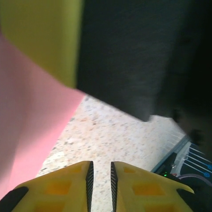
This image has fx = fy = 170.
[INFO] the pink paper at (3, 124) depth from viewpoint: 3.3 inches
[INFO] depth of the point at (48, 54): 2.2 inches
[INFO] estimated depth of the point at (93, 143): 6.1 inches
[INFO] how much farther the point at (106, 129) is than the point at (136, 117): 3.8 inches
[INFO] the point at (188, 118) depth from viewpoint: 2.9 inches
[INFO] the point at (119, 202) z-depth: 2.5 inches
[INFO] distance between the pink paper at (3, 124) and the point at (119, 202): 2.6 inches
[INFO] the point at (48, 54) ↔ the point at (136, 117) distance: 1.5 inches
